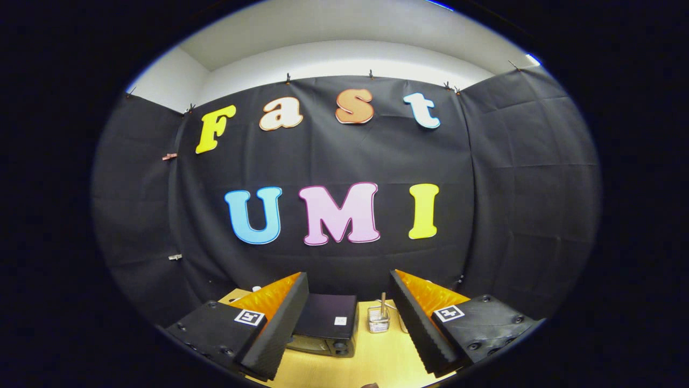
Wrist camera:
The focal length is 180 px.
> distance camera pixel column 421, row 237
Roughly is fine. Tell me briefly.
The depth of pixel column 421, row 237 is 841 millimetres.
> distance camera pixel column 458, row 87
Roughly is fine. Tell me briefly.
The depth of pixel column 458, row 87 is 900 millimetres.
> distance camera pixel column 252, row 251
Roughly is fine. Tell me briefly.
The depth of pixel column 252, row 251 is 818 millimetres.
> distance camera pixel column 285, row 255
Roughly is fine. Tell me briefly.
The depth of pixel column 285, row 255 is 823 millimetres.
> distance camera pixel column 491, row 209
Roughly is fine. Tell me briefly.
The depth of pixel column 491, row 209 is 760 millimetres.
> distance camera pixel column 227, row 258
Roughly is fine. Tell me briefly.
The depth of pixel column 227, row 258 is 791 millimetres.
